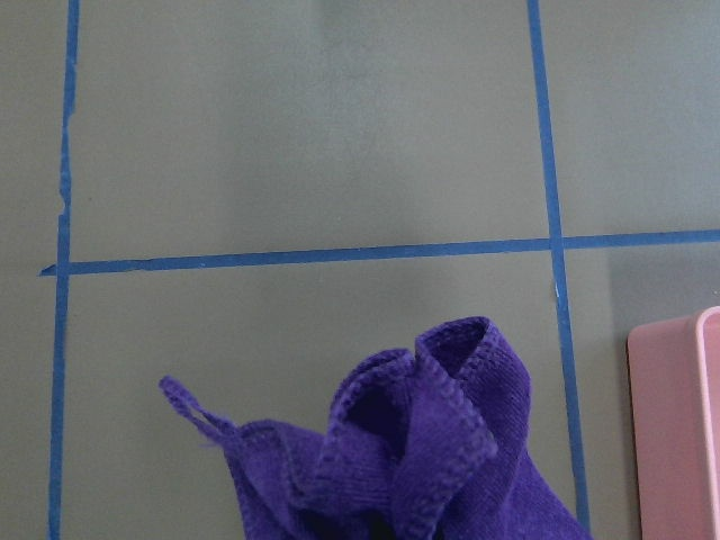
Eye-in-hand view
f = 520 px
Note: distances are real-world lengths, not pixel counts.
Q1. I'm wondering how far the point at (178,108) is from the point at (673,155).
A1. around 0.425 metres

Q2. I need the actual distance from the point at (261,287) to the point at (101,305), not the on-screen one.
A2. around 0.129 metres

Q3. Is there a pink tray in this image?
A3. yes

